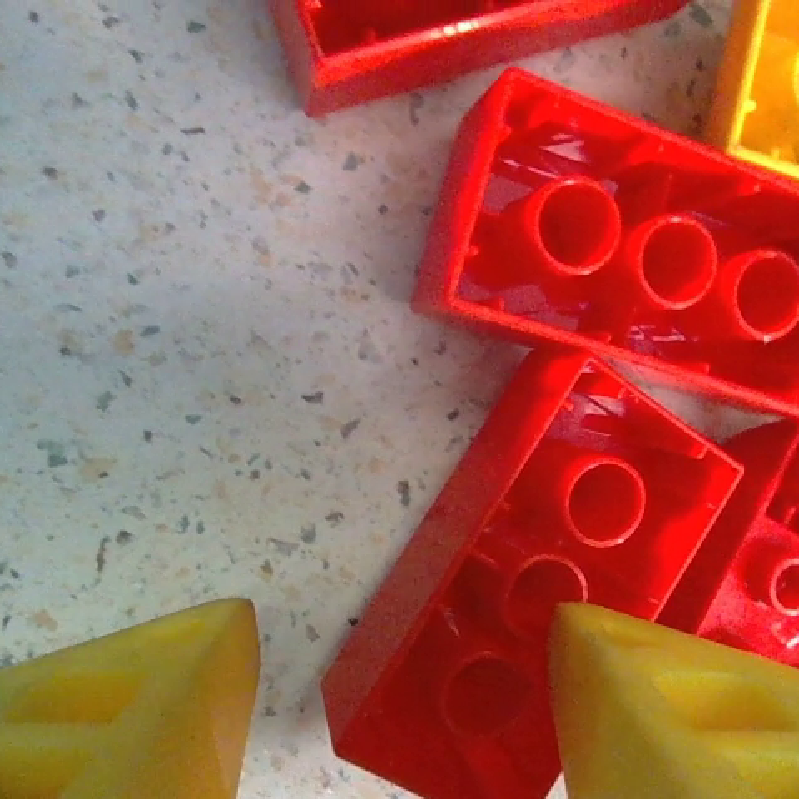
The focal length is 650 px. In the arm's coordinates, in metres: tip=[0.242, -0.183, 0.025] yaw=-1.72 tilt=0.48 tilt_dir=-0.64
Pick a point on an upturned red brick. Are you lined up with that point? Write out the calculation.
Upturned red brick: pixel (541, 566)
Where the gripper would land: (399, 636)
Offset right in the picture: about 0.020 m
Offset up in the picture: about 0.011 m
Picture right, in the arm's axes = (cos(yaw), sin(yaw)) = (cos(-1.72), sin(-1.72)) = (-0.149, -0.989)
Picture up, in the arm's axes = (-sin(yaw), cos(yaw)) = (0.989, -0.149)
Move = offset right * picture right + offset up * picture up = 0.020 * (-0.149, -0.989) + 0.011 * (0.989, -0.149) = (0.008, -0.021) m
Target = tip + move = (0.242, -0.183) + (0.008, -0.021) = (0.250, -0.204) m
Distance to move = sqrt(0.008^2 + (-0.021)^2) = 0.022 m
Lined up (within 0.02 m)? 0.022 >= 0.02, so no
